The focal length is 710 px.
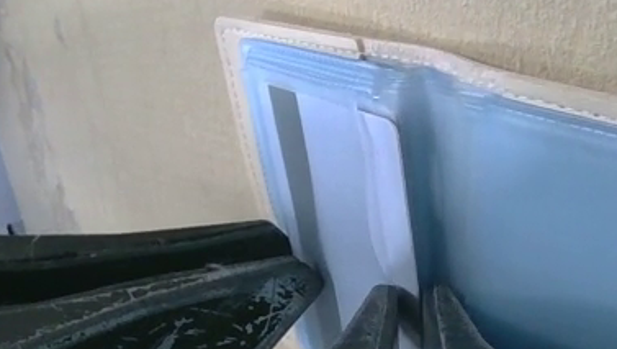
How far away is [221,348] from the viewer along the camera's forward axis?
0.539 feet

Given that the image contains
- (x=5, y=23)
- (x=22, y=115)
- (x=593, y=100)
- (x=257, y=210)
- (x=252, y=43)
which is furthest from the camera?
(x=22, y=115)

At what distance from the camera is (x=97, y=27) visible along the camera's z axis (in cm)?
32.3

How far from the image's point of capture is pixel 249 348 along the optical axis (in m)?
0.169

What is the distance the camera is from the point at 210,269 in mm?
173

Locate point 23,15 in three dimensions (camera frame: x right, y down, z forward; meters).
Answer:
(-0.159, -0.089, 0.439)

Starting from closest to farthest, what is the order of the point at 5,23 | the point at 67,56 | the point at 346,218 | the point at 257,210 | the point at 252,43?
the point at 346,218
the point at 252,43
the point at 257,210
the point at 67,56
the point at 5,23

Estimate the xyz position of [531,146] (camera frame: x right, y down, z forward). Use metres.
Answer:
(0.037, -0.005, 0.115)

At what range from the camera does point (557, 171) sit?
111 millimetres

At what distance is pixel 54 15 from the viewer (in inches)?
14.95

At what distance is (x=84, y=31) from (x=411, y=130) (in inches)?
9.51

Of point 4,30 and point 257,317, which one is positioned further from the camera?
point 4,30

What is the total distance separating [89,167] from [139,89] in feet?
0.427

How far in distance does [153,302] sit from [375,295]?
0.049 metres

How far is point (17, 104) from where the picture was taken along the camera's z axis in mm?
549

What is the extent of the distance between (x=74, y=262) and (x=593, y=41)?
0.408ft

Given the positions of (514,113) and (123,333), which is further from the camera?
(123,333)

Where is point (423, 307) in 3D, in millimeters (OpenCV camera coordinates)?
(23, 26, 136)

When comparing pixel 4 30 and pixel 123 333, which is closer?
pixel 123 333

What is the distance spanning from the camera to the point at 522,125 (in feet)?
0.378

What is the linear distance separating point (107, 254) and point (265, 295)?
39 mm

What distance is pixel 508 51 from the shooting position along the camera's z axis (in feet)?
0.391

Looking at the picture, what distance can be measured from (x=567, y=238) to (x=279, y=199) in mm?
92
